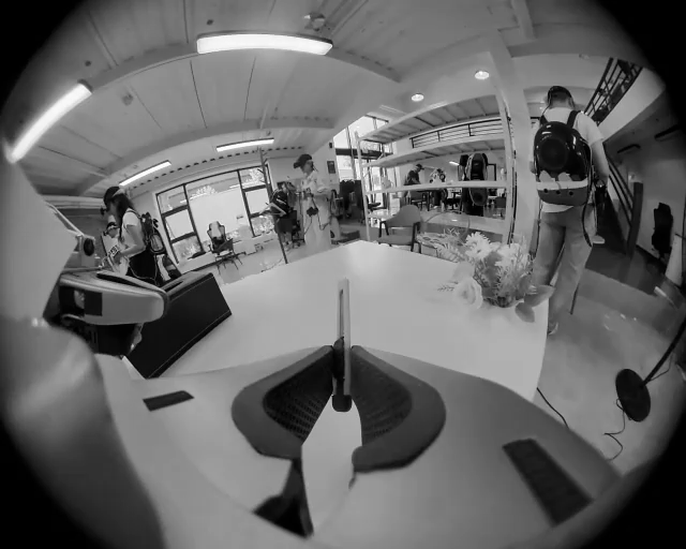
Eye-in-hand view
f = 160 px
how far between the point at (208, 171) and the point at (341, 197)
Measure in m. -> 4.28 meters
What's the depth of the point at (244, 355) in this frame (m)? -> 0.20 meters
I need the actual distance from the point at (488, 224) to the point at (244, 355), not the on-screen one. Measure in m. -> 2.03 meters
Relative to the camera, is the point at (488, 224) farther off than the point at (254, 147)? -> No
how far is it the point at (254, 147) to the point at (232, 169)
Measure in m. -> 1.06 meters
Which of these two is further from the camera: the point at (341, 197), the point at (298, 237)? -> The point at (341, 197)
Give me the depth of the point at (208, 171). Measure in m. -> 3.43 meters
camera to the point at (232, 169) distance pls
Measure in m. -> 3.89 meters
